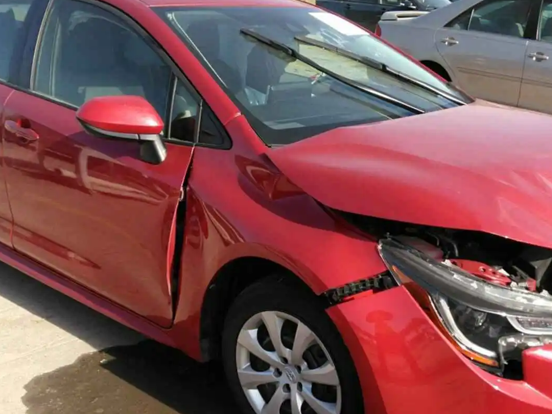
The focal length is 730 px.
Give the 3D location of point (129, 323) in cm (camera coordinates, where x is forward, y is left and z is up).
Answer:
(319, 63, -50)

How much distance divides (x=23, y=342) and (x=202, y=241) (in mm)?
1364

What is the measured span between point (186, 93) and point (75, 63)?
29.4 inches

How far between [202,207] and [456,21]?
6417mm

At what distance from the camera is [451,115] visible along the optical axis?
10.4 feet

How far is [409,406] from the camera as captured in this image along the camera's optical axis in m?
2.24

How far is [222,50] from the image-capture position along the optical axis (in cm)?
312

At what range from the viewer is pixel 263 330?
2.67 m

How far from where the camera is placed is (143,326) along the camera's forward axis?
3.14 meters

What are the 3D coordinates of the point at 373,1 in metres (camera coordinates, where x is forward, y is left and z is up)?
(15.03, -2.00, 4.20)

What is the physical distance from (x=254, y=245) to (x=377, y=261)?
472 mm

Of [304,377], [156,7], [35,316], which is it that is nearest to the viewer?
[304,377]

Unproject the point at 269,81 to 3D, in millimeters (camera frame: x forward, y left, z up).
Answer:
(3122, 25, 531)

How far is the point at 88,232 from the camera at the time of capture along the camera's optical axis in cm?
322

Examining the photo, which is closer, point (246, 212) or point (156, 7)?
point (246, 212)

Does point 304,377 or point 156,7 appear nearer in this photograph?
point 304,377

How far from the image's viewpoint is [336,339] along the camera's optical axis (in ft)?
7.75

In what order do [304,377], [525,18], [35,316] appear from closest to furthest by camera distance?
[304,377] → [35,316] → [525,18]

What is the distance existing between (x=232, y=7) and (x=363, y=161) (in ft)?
4.47

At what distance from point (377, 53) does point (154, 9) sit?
120cm

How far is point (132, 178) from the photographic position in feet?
9.74

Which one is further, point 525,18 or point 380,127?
point 525,18

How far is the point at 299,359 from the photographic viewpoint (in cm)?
254
